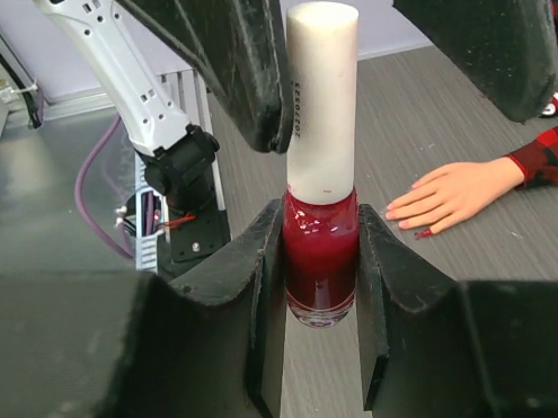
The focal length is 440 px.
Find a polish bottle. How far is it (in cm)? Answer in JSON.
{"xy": [321, 225], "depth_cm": 10.4}
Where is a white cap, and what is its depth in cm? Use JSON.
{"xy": [321, 28], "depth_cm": 8.2}
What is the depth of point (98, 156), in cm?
71.2
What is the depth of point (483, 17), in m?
0.114
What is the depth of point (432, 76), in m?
0.816
